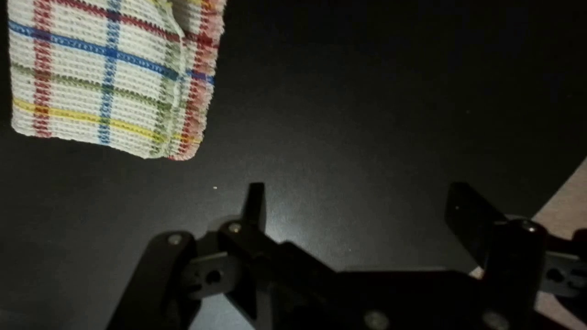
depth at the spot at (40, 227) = 354 mm
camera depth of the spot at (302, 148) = 309 mm
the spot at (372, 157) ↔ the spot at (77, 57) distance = 255 mm
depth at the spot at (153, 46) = 264 mm
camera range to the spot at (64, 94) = 265 mm
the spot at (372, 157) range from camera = 313 mm
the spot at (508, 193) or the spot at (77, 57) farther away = The spot at (508, 193)
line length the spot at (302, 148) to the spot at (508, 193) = 209 mm
